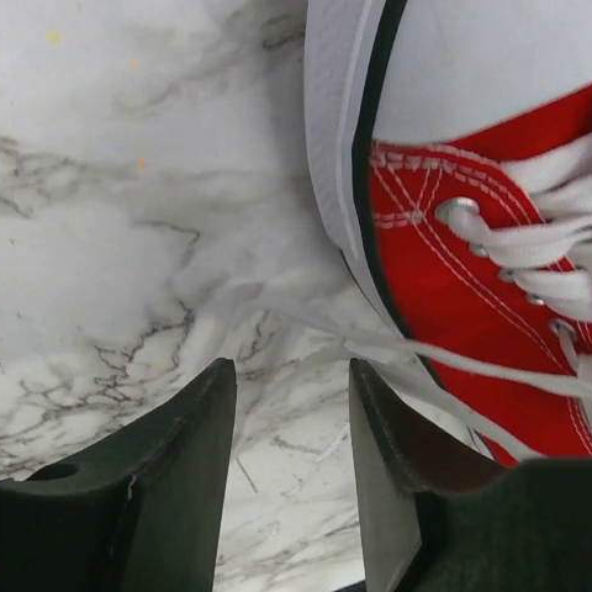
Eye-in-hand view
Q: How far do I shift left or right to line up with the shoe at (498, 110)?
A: Right: 4.2 centimeters
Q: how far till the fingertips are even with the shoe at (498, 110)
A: About 1.1 centimeters
